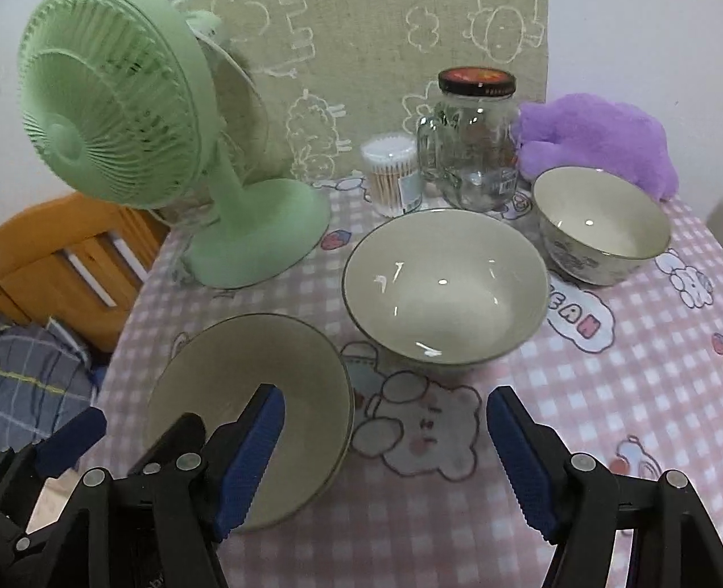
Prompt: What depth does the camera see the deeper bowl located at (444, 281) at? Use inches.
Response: It's roughly 10.0 inches from the lens.

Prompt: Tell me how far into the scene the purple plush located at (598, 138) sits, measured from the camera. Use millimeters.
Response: It's about 282 millimeters away.

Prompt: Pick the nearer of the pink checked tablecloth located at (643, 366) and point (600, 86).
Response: Should be the pink checked tablecloth located at (643, 366).

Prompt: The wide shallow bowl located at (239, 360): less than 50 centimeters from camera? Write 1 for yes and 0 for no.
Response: 1

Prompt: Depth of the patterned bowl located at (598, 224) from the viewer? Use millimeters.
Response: It's about 262 millimeters away.

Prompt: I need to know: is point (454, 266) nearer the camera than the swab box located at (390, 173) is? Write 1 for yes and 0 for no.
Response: 1

